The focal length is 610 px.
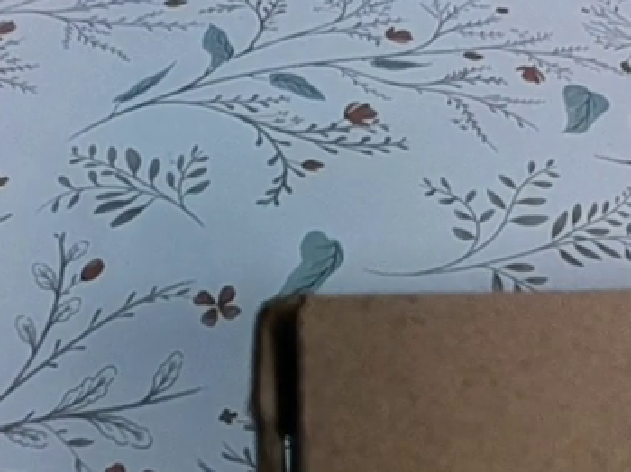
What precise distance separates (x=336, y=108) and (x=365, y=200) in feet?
0.140

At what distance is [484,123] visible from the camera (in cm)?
21.1

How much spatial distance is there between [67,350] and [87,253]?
32mm

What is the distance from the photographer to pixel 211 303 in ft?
0.535

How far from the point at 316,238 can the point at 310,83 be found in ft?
0.230

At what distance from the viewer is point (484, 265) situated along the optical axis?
174mm

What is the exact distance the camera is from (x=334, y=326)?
52 mm

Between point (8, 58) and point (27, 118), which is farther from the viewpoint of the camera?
point (8, 58)

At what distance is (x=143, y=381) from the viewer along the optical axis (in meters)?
0.148

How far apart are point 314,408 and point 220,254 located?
12.9 centimetres

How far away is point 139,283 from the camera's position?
16.5 centimetres

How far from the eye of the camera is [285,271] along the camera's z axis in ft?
0.558

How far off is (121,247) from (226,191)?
36 millimetres

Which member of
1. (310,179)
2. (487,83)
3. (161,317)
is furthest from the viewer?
(487,83)

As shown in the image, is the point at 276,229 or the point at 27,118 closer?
the point at 276,229

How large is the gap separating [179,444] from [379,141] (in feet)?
0.383

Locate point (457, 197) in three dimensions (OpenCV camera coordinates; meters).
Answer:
(0.044, -0.012, 0.190)

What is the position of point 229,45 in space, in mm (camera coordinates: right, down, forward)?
(-33, -75, 232)

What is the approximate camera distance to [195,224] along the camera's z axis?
178mm

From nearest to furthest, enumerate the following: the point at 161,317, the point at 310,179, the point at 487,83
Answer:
1. the point at 161,317
2. the point at 310,179
3. the point at 487,83

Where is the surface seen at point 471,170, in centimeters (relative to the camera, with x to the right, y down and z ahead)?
(5.1, -2.2, 19.7)

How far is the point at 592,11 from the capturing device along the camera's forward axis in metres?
0.269

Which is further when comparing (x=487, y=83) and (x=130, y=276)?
(x=487, y=83)
